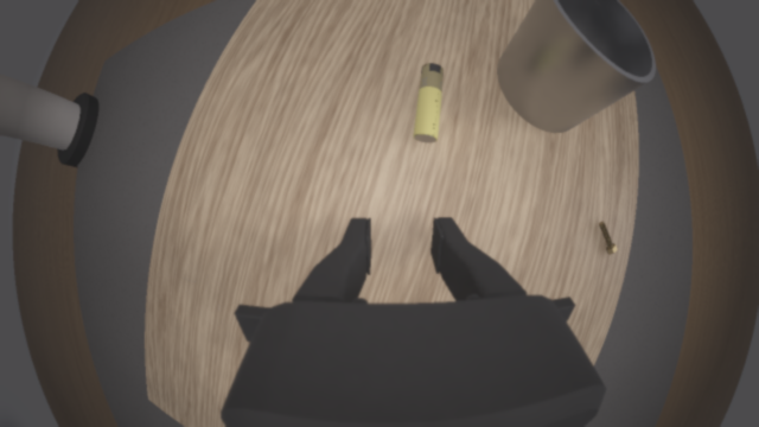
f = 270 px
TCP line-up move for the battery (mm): right 16 and up 70
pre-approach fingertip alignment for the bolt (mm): right 150 and down 4
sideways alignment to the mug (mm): right 79
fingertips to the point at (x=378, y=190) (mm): 30
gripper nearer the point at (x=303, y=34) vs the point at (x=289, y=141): point at (x=289, y=141)
